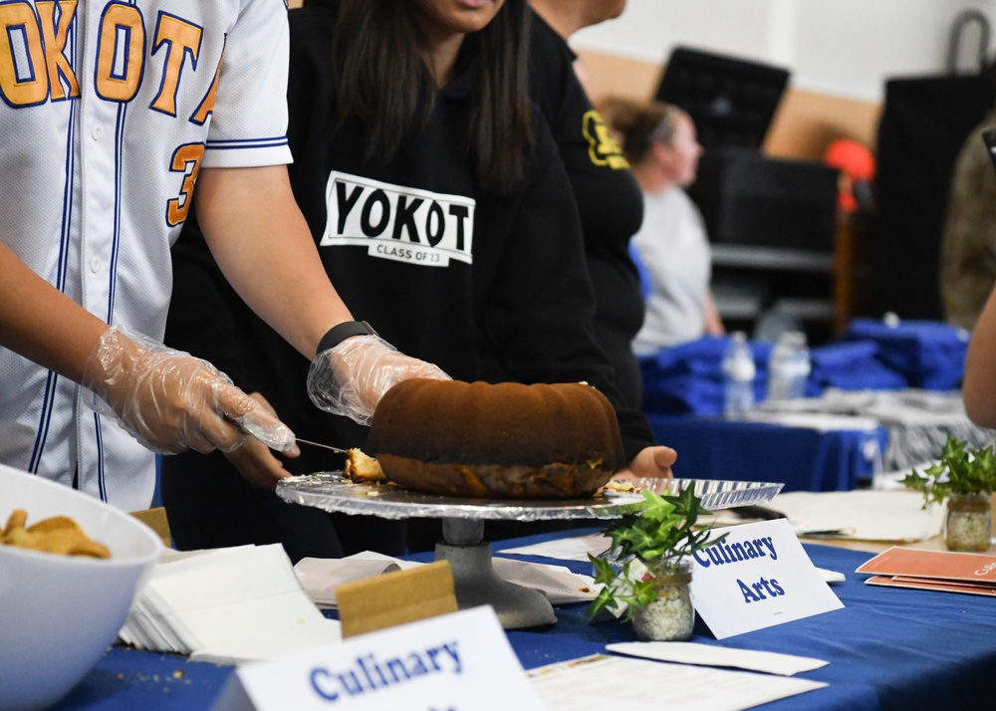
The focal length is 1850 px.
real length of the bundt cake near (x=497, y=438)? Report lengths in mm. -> 221
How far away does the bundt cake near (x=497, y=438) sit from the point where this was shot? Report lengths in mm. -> 1609
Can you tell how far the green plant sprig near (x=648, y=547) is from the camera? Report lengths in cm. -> 161.2
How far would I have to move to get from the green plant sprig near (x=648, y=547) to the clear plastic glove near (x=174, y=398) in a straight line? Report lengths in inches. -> 18.5
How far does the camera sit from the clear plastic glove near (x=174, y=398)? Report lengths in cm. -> 173.8
